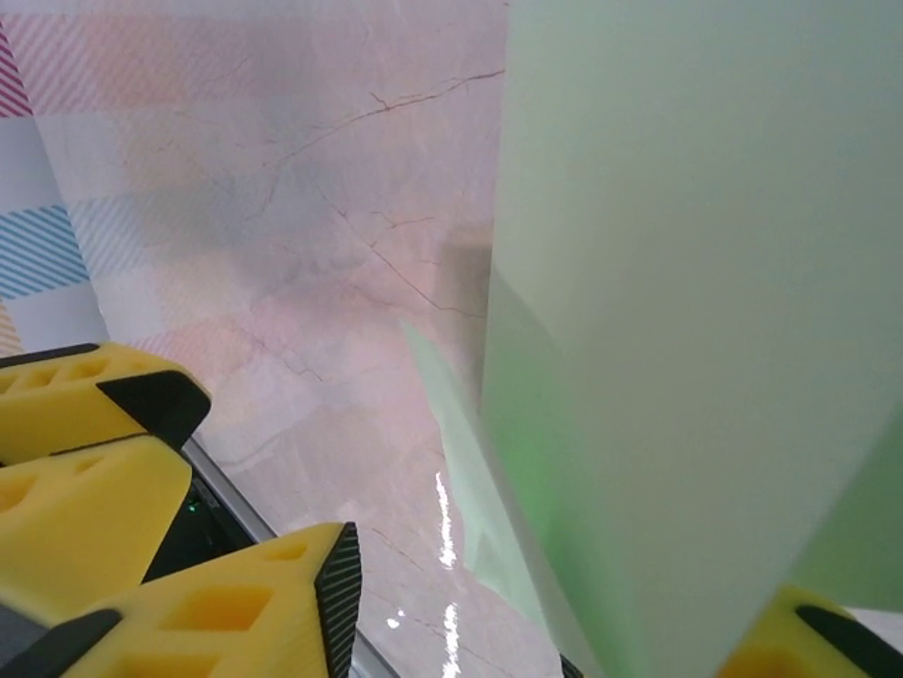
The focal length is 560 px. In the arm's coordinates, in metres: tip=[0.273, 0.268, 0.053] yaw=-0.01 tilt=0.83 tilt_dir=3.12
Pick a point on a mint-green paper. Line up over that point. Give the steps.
Mint-green paper: pixel (694, 382)
Spot straight below the gripper: (598, 445)
Gap right in the picture ≈ 0.018 m
Gap up in the picture ≈ 0.023 m
Picture right, in the arm's axes = (cos(yaw), sin(yaw)) = (cos(-0.01), sin(-0.01)) = (1.000, -0.010)
Picture up, in the arm's axes = (-sin(yaw), cos(yaw)) = (0.010, 1.000)
Move = gap right × picture right + gap up × picture up = 0.018 × (1.000, -0.010) + 0.023 × (0.010, 1.000) = (0.018, 0.023) m
New position = tip + move = (0.273, 0.268) + (0.018, 0.023) = (0.291, 0.291) m
Length of the move = √(0.018² + 0.023²) = 0.029 m
Lined up to begin with (within 0.02 m)? 0.029 ≥ 0.02, so no
